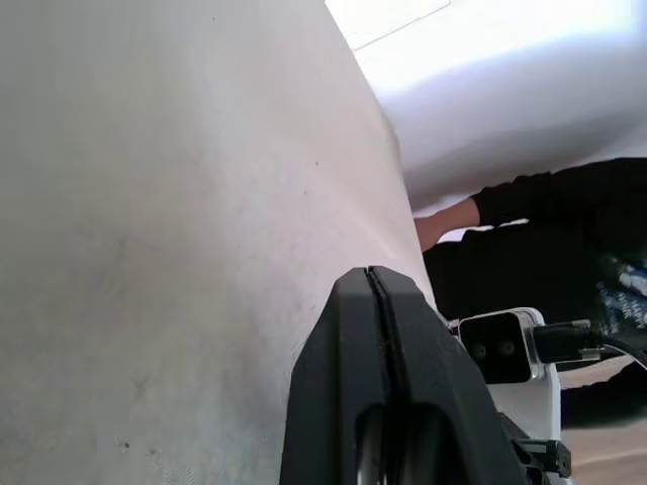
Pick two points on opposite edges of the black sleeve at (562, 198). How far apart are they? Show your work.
Physical span ≈ 10.0 cm
Opposite edges: (558, 172), (566, 218)
Span in pixels = √((566 − 558)² + (218 − 172)²) = 47 px
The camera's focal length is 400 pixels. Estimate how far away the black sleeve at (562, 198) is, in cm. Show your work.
Depth = focal length × physical span ÷ span in pixels = 400 × 10.0 ÷ 47 = 85.1 cm
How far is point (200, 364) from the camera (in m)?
0.14
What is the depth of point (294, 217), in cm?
25.4
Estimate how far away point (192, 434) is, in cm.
12.7
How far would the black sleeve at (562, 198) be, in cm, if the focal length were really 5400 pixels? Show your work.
Depth = focal length × physical span ÷ span in pixels = 5400 × 10.0 ÷ 47 = 1148.9 cm
